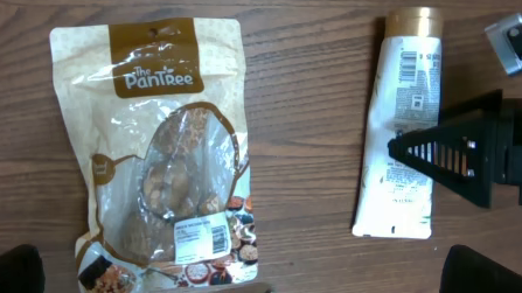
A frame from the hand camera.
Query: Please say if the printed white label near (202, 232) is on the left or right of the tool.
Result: left
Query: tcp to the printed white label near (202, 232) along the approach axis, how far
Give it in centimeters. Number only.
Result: 17.5
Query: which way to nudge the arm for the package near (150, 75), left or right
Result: left
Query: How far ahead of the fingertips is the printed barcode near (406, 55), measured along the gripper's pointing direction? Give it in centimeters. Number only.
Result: 25.5
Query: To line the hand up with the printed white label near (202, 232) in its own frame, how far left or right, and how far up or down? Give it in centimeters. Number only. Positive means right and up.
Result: (-2.8, -14.1)
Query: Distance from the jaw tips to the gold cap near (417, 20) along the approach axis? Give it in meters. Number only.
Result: 0.267
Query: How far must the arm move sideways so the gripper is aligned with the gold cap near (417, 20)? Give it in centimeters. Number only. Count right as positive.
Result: +15.7
